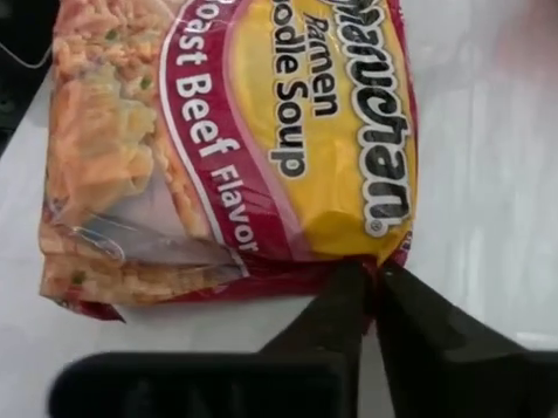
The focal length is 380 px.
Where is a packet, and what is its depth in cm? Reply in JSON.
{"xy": [233, 146], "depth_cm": 9.4}
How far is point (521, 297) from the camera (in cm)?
10.7
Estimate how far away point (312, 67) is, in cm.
10.4
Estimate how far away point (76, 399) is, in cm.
3.6
